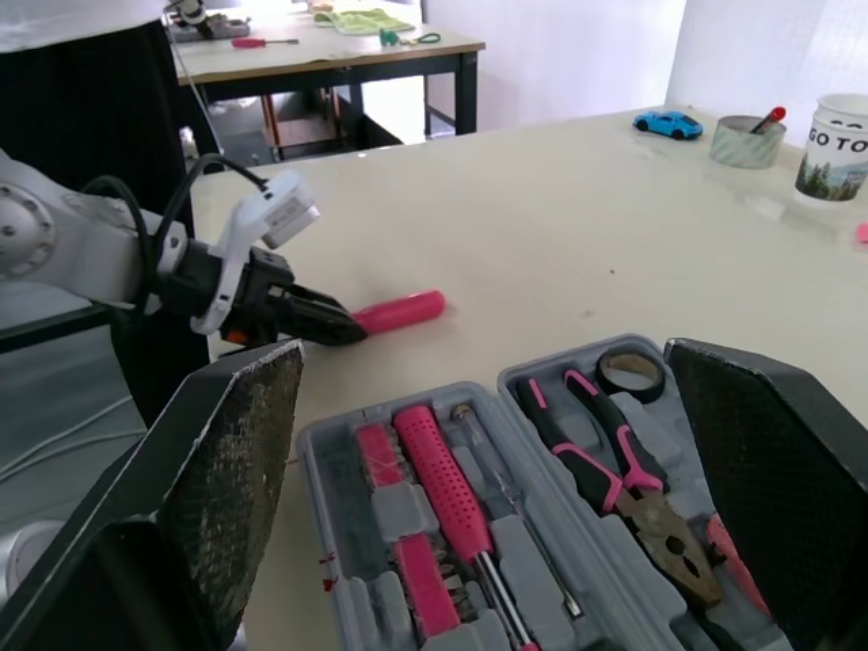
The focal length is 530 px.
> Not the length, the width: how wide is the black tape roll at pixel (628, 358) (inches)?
1.8 inches.
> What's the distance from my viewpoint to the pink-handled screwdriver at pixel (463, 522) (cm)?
26.4 centimeters.
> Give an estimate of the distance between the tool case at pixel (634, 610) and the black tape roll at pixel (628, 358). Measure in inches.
6.7 inches.
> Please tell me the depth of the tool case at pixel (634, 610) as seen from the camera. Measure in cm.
23.0 centimeters.
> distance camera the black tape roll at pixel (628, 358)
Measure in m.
0.358 meters.
